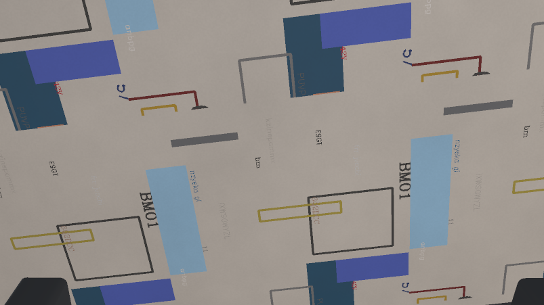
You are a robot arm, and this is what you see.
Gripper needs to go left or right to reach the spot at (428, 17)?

right

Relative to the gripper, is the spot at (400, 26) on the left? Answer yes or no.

no

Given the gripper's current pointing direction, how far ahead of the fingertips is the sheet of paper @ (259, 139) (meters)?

0.106 m

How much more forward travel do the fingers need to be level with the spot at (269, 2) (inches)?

4.2 in

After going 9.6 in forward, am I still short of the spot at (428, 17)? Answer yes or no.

no

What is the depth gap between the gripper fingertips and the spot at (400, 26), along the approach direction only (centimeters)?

10.7 cm

